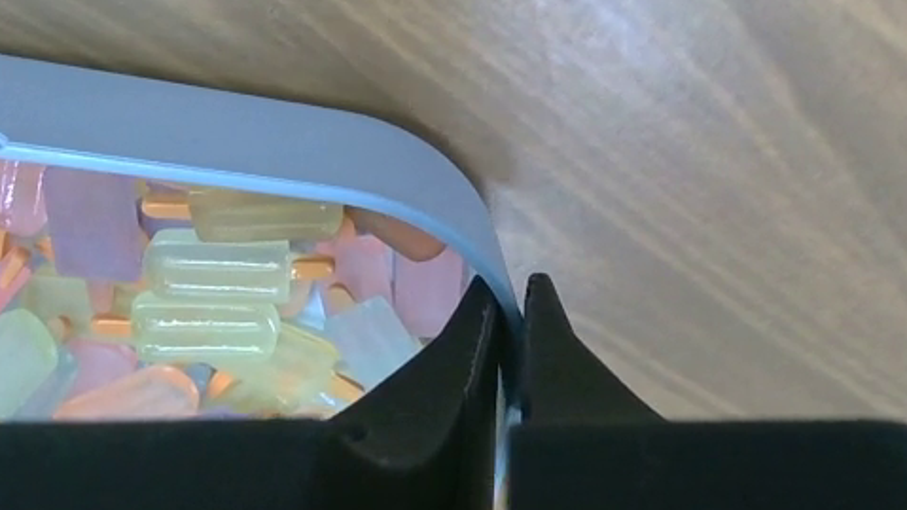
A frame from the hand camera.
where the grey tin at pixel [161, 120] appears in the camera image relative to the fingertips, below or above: above
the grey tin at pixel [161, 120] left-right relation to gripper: left
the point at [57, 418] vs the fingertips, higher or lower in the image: lower
